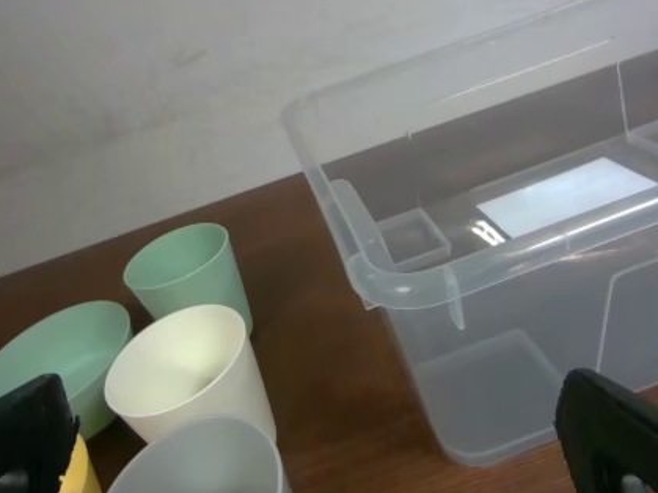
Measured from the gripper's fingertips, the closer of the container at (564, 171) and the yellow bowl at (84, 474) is the yellow bowl.
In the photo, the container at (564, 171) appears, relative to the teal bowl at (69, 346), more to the right.
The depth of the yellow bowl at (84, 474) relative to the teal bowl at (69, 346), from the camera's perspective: closer.
